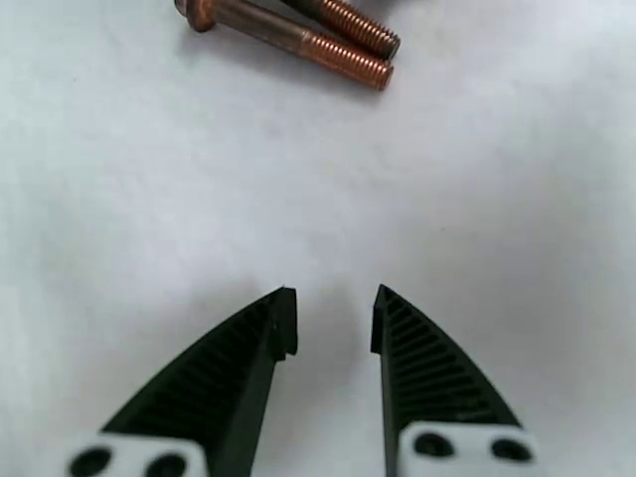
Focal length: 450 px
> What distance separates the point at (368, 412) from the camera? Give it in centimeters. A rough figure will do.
Close to 13 cm.
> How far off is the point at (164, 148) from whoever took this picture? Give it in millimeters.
155 mm, roughly.
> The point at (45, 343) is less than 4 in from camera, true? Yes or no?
no
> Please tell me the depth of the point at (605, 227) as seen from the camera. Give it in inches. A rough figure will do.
I'd say 5 in.
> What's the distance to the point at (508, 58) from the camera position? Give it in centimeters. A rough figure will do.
14 cm or so.
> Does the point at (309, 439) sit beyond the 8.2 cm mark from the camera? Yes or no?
yes
